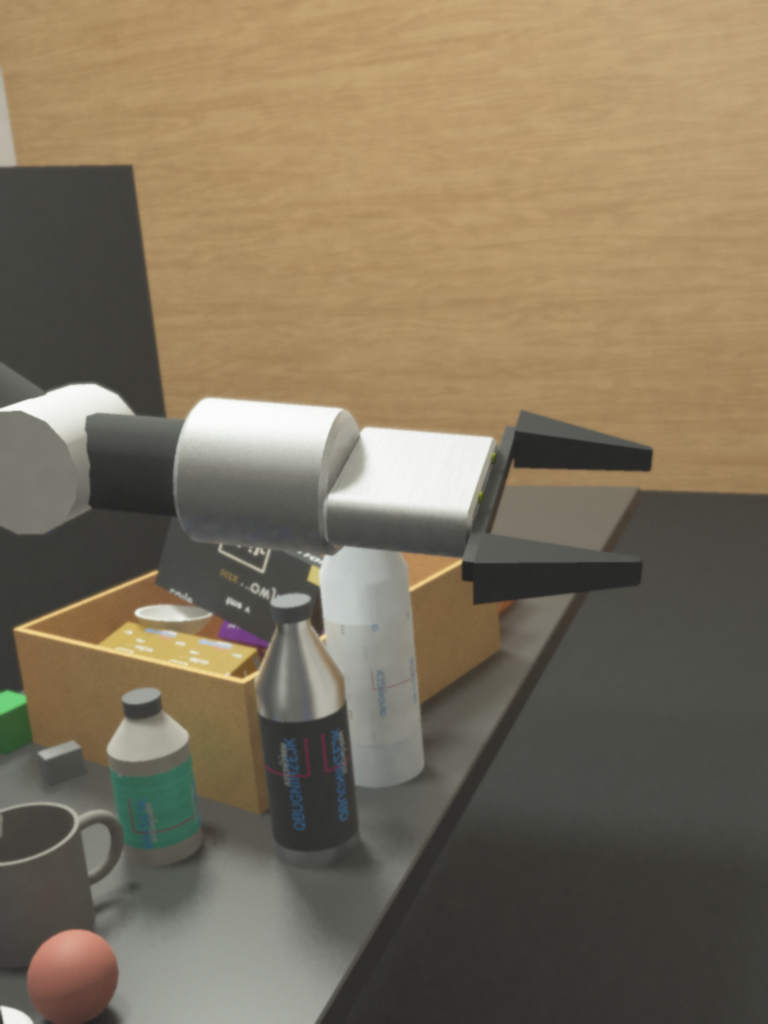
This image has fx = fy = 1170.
How far from the camera would you say the block located at <61, 763> is?
A: 49.4 cm
B: 232.8 cm
C: 107.3 cm
Answer: C
From the camera, how far is the ball located at <72, 977>?
A: 108.5 cm
B: 72.6 cm
Answer: B
Distance from camera to the surface at <3, 961>: does it exceed 54 cm?
A: No
B: Yes
Answer: B
Check whether the distance from the camera to the bottle located at <306, 743> is below 200 cm.
A: No
B: Yes
Answer: B
Which sits in front relative to the camera, the surface at <588, 63> or the surface at <187, 742>?
A: the surface at <588, 63>
B: the surface at <187, 742>
Answer: B
what is the distance from camera to the surface at <206, 629> minus the distance to the surface at <394, 767>
A: 32.6 cm
B: 16.4 cm
Answer: A
